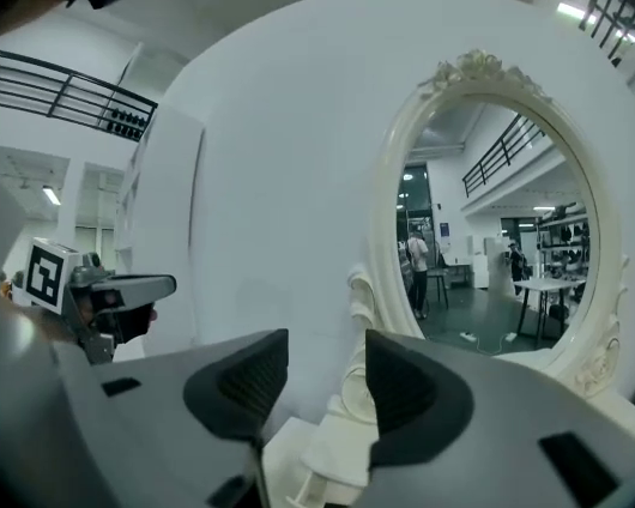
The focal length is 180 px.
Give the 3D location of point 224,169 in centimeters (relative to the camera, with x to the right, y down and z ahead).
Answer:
(-35.9, -31.9, 61.4)

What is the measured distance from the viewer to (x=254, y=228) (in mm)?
526

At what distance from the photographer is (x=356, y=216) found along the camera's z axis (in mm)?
382

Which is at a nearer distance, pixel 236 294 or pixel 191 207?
pixel 236 294

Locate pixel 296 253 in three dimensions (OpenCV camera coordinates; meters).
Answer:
(-0.053, -0.001, 0.456)

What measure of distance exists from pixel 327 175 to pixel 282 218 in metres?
0.17

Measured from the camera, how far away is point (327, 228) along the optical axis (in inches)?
16.34

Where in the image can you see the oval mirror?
[494,217]

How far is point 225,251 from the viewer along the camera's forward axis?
0.60 meters

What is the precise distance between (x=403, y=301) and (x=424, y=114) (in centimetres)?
33.1

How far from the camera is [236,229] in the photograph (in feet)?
1.86

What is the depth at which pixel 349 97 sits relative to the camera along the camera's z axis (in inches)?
14.92

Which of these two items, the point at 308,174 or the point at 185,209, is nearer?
the point at 308,174

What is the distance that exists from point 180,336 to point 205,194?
2.067ft

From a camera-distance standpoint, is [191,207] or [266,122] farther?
[191,207]

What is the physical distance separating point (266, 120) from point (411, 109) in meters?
0.47

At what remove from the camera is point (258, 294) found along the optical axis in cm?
52.2

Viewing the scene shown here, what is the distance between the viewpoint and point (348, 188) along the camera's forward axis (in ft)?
1.28
